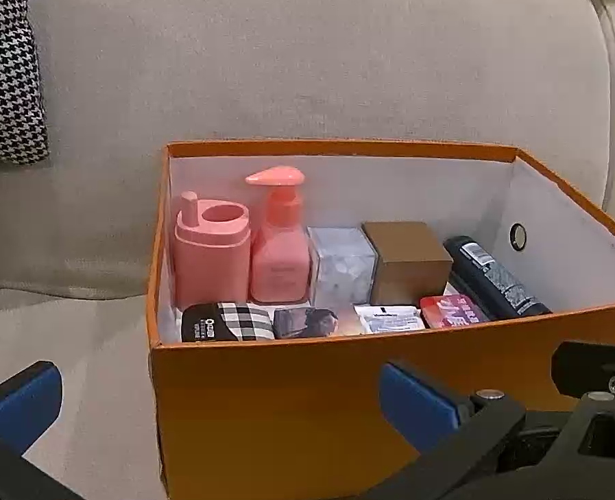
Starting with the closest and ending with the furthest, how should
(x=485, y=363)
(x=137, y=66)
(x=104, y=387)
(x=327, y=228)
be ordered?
(x=485, y=363) < (x=104, y=387) < (x=137, y=66) < (x=327, y=228)

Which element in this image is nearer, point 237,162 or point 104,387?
point 104,387

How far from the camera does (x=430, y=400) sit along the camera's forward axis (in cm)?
11.5

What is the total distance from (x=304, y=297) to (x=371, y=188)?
9.9cm

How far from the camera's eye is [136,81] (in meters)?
0.347

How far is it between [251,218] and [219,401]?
200 mm

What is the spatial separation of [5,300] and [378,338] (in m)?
0.310

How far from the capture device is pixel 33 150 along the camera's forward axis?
323 millimetres

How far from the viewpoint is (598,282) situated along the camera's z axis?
317mm

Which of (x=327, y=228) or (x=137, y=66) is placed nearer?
(x=137, y=66)

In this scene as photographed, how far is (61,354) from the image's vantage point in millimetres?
308

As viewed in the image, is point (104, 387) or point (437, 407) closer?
point (437, 407)

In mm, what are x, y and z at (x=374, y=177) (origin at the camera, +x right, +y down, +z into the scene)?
(52, -55, 389)

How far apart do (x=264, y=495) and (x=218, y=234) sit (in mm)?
171

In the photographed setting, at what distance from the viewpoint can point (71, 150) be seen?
35.2 cm

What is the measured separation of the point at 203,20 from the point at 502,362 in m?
0.303

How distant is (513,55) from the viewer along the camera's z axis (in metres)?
0.402

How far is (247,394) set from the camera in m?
0.184

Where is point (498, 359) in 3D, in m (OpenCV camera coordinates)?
(0.084, 0.046, 0.207)

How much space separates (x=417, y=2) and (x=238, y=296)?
0.274 metres

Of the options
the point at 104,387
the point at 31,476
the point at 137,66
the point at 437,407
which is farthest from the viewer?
the point at 137,66

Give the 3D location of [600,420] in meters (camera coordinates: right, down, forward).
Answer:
(0.062, 0.034, 0.088)

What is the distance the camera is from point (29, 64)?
0.290m
